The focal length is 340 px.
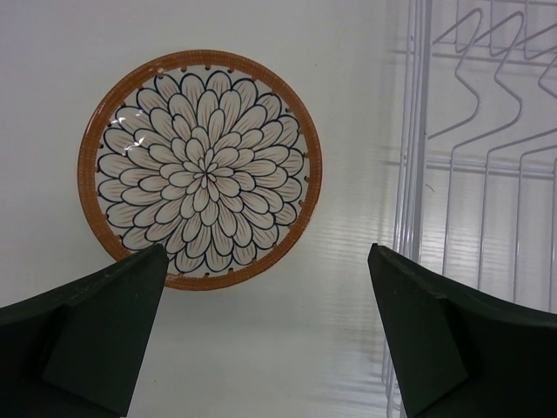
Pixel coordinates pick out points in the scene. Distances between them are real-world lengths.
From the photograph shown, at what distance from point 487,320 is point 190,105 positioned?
0.302m

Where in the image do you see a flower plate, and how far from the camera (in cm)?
[200,170], 31.1 cm

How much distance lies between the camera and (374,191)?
31.5 centimetres

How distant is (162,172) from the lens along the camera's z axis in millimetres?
311

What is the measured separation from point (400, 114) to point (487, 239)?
14.0cm

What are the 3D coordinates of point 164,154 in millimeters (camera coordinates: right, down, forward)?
(-108, -50, 312)

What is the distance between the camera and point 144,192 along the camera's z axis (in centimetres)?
30.8

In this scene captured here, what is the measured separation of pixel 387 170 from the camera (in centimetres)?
31.6

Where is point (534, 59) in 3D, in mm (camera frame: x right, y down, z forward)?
(243, -143, 324)

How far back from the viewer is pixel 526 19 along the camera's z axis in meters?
0.328

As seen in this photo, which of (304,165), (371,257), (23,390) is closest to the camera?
(23,390)

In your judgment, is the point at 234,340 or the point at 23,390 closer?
the point at 23,390

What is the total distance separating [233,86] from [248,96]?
0.63 inches

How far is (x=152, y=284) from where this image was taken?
0.132m

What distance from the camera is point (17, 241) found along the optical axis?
1.033 feet

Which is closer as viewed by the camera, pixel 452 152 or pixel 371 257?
pixel 371 257

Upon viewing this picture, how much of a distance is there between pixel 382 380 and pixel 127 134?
315 mm

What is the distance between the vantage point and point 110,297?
3.93 inches
